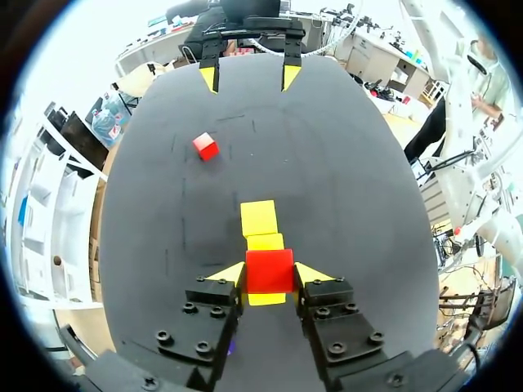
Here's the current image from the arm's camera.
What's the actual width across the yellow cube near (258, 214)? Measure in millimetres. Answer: Around 30 mm.
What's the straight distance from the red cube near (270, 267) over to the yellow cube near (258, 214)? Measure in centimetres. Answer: Around 5.8 cm.
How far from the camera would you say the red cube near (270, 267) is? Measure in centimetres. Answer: Around 10.5 cm.
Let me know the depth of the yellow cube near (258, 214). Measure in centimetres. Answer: Around 15.3 cm.
